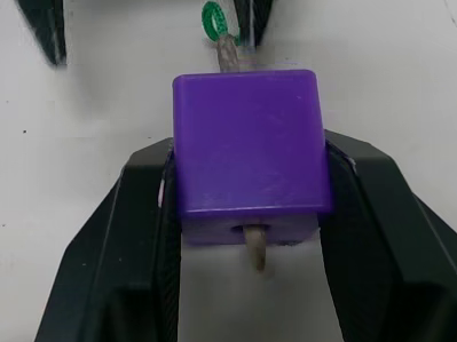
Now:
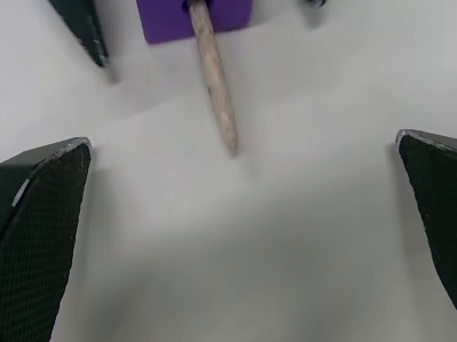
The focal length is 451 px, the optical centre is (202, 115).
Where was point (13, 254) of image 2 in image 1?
on the gripper
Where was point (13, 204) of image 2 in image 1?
on the gripper
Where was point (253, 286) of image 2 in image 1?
out of view
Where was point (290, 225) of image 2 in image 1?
out of view
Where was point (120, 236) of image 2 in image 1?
out of view
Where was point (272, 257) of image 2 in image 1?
out of view
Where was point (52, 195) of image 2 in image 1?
on the gripper
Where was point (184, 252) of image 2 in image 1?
out of view
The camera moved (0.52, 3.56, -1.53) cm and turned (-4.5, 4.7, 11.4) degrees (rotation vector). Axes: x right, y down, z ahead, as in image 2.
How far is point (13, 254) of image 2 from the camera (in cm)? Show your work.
Match in image 1: it moves with the camera, so can't triangulate
Depth by eye ≈ 6.2 cm
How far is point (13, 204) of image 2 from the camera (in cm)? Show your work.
Match in image 1: it moves with the camera, so can't triangulate
Depth by eye ≈ 6.5 cm
